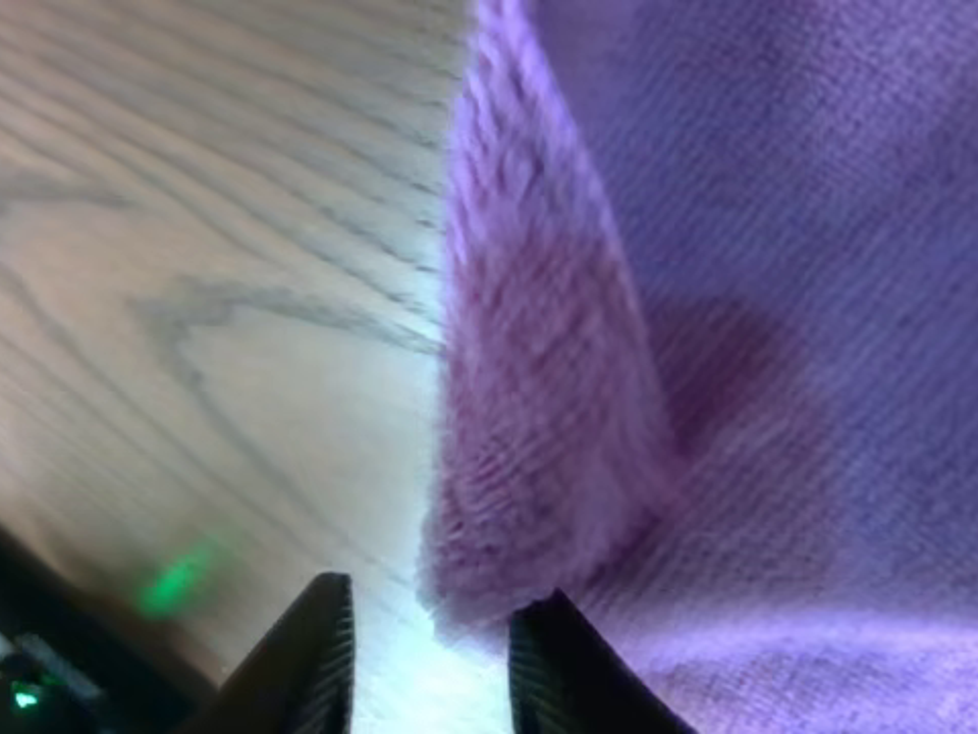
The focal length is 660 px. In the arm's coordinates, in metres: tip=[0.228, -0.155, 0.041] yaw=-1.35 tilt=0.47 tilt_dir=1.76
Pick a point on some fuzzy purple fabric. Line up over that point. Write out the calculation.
Fuzzy purple fabric: pixel (754, 445)
Spot straight below the gripper: (533, 432)
Offset right in the picture: about 0.040 m
Offset up in the picture: about 0.011 m
Picture right, in the arm's axes = (cos(yaw), sin(yaw)) = (cos(-1.35), sin(-1.35)) = (0.219, -0.976)
Picture up, in the arm's axes = (-sin(yaw), cos(yaw)) = (0.976, 0.219)
Move = offset right * picture right + offset up * picture up = 0.040 * (0.219, -0.976) + 0.011 * (0.976, 0.219) = (0.019, -0.037) m
New position = tip + move = (0.228, -0.155) + (0.019, -0.037) = (0.247, -0.192) m
Length of the move = sqrt(0.019^2 + (-0.037)^2) = 0.042 m
Lined up already (within 0.02 m)? 0.042 >= 0.02, so no
